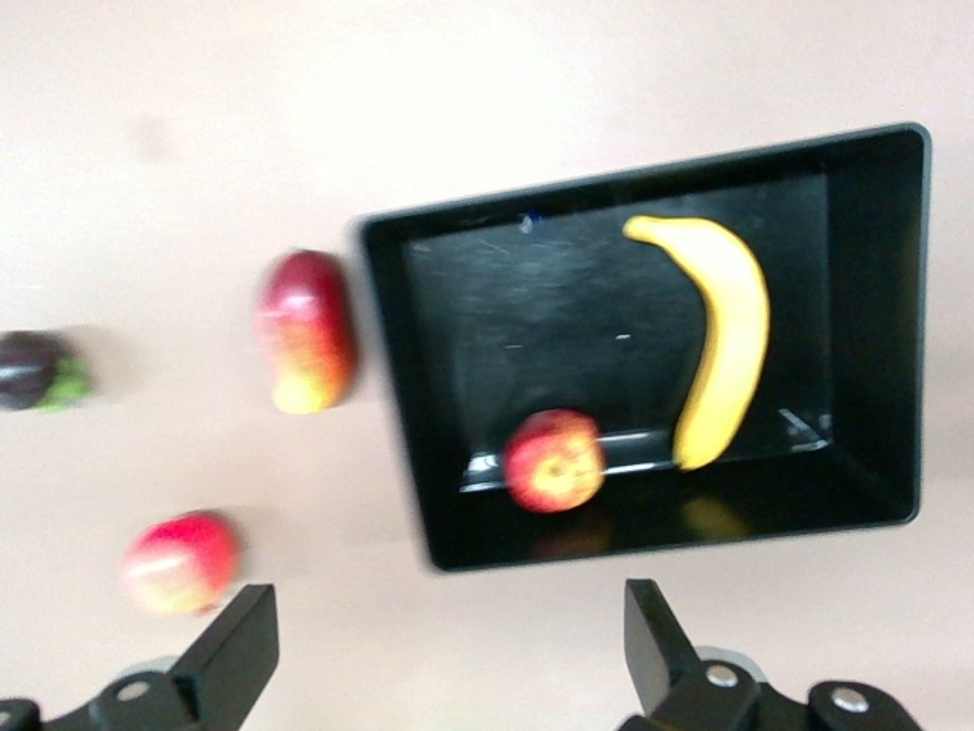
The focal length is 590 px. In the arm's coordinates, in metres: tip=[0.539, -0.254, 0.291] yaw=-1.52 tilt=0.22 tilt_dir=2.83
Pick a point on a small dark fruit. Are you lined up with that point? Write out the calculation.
Small dark fruit: at (34, 370)
Where the gripper would land: (509, 337)
Gap right in the picture ≈ -0.359 m
Gap up in the picture ≈ -0.015 m
Picture right, in the arm's axes = (cos(yaw), sin(yaw)) = (cos(-1.52), sin(-1.52)) = (0.051, -0.999)
Picture up, in the arm's axes = (-sin(yaw), cos(yaw)) = (0.999, 0.051)
Move = gap right × picture right + gap up × picture up = -0.359 × (0.051, -0.999) + (-0.015) × (0.999, 0.051) = (-0.033, 0.358) m
New position = tip + move = (0.539, -0.254) + (-0.033, 0.358) = (0.506, 0.104) m
Distance to move = √((-0.033)² + 0.358²) = 0.360 m
Lined up (within 0.02 m)? 0.360 ≥ 0.02, so no
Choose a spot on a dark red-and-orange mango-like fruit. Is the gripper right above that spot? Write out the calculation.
Dark red-and-orange mango-like fruit: at (308, 334)
Where the gripper would land: (509, 337)
Gap right in the picture ≈ -0.135 m
Gap up in the picture ≈ 0.016 m
Picture right, in the arm's axes = (cos(yaw), sin(yaw)) = (cos(-1.52), sin(-1.52)) = (0.051, -0.999)
Picture up, in the arm's axes = (-sin(yaw), cos(yaw)) = (0.999, 0.051)
Move = gap right × picture right + gap up × picture up = -0.135 × (0.051, -0.999) + 0.016 × (0.999, 0.051) = (0.009, 0.136) m
New position = tip + move = (0.539, -0.254) + (0.009, 0.136) = (0.548, -0.118) m
Distance to move = √(0.009² + 0.136²) = 0.136 m
Lined up (within 0.02 m)? 0.136 ≥ 0.02, so no
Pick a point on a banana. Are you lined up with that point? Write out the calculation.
Banana: at (729, 343)
Where the gripper would land: (509, 337)
Gap right in the picture ≈ 0.154 m
Gap up in the picture ≈ 0.005 m
Picture right, in the arm's axes = (cos(yaw), sin(yaw)) = (cos(-1.52), sin(-1.52)) = (0.051, -0.999)
Picture up, in the arm's axes = (-sin(yaw), cos(yaw)) = (0.999, 0.051)
Move = gap right × picture right + gap up × picture up = 0.154 × (0.051, -0.999) + 0.005 × (0.999, 0.051) = (0.013, -0.154) m
New position = tip + move = (0.539, -0.254) + (0.013, -0.154) = (0.552, -0.408) m
Distance to move = √(0.013² + (-0.154)²) = 0.155 m
Lined up (within 0.02 m)? 0.155 ≥ 0.02, so no
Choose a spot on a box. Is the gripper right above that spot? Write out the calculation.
Box: at (875, 305)
Where the gripper would land: (509, 337)
Gap right in the picture ≈ 0.241 m
Gap up in the picture ≈ 0.034 m
Picture right, in the arm's axes = (cos(yaw), sin(yaw)) = (cos(-1.52), sin(-1.52)) = (0.051, -0.999)
Picture up, in the arm's axes = (-sin(yaw), cos(yaw)) = (0.999, 0.051)
Move = gap right × picture right + gap up × picture up = 0.241 × (0.051, -0.999) + 0.034 × (0.999, 0.051) = (0.046, -0.239) m
New position = tip + move = (0.539, -0.254) + (0.046, -0.239) = (0.585, -0.493) m
Distance to move = √(0.046² + (-0.239)²) = 0.243 m
Lined up (within 0.02 m)? 0.243 ≥ 0.02, so no
